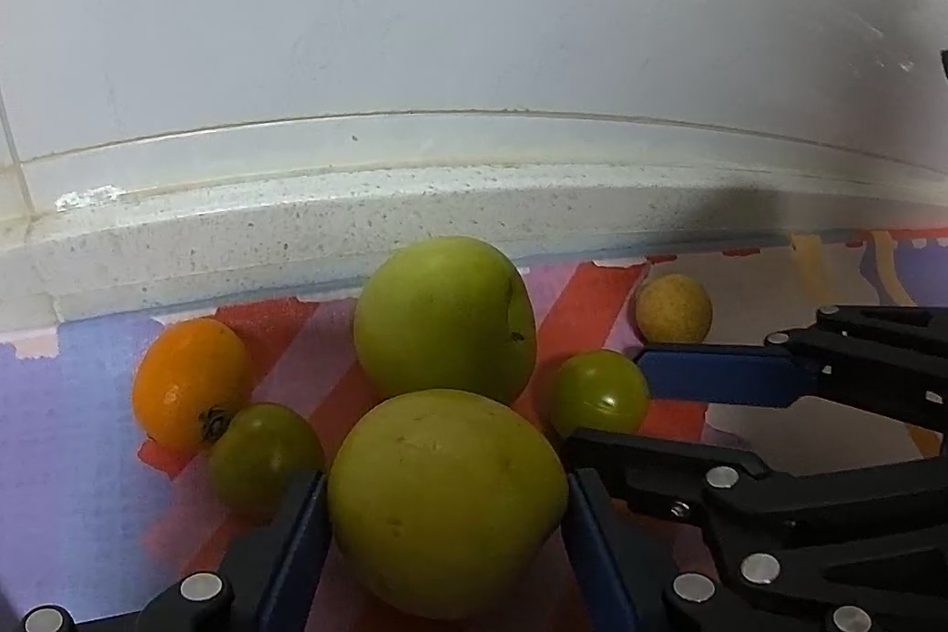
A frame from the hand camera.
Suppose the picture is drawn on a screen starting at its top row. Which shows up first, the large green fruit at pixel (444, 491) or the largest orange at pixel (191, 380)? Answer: the largest orange
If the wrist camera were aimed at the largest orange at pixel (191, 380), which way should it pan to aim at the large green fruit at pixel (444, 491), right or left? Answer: right
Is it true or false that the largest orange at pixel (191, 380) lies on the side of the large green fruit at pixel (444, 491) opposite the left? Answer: false
